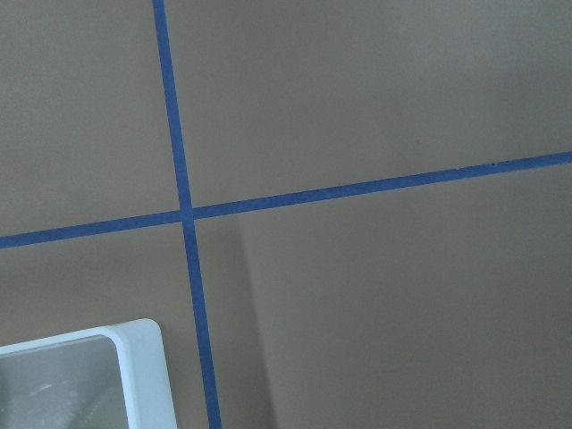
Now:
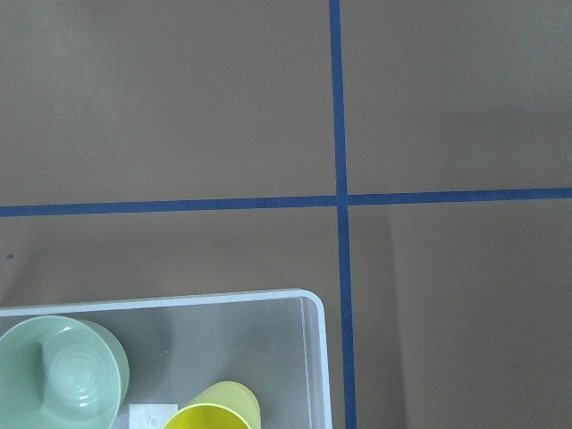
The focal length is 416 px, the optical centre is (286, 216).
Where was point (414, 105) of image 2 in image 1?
[254, 103]
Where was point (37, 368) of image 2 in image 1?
out of view
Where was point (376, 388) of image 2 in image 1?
[244, 417]
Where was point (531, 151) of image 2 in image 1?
[382, 139]
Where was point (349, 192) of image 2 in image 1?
[193, 205]
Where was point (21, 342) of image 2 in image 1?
out of view
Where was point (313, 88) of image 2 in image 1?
[143, 95]
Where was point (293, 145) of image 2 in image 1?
[127, 160]
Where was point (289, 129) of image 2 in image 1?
[120, 143]
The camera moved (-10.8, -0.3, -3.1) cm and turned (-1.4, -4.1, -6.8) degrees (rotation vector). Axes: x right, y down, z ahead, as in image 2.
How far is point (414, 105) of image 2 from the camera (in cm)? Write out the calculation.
In image 1: (254, 103)
Lens distortion: small
Without the rotation = (254, 103) rotated by (1.4, 4.1, 6.8) degrees = (298, 91)
Shift in x = 298 - 414 = -116 px
Pixels from centre = 298 - 286 = 12 px
Depth = (focal length * move right - pixels from centre * move ahead) / shift = (416 * (-10.8) - 12 * (-3.1)) / (-116) = (-4492.8 - (-37.2)) / (-116) = -4455.6 / (-116) = 38.4 cm
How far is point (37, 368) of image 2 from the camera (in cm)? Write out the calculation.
In image 1: out of view, so can't triangulate
Depth ≈ 38.2 cm
